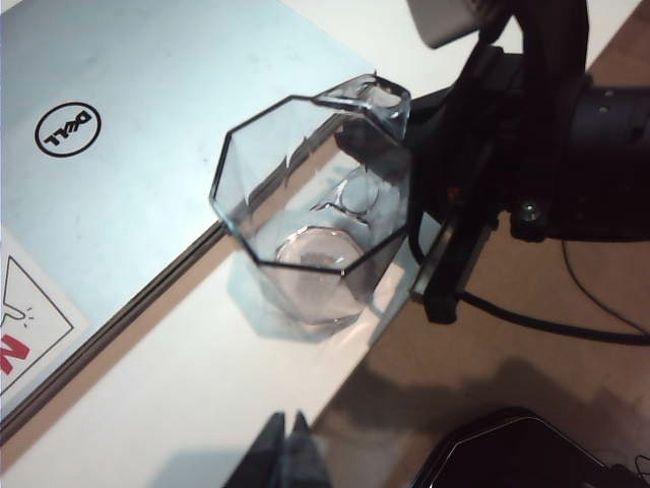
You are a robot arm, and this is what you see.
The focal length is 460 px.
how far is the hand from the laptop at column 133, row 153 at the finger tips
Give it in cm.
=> 23.3 cm
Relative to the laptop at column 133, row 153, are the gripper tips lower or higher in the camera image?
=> lower
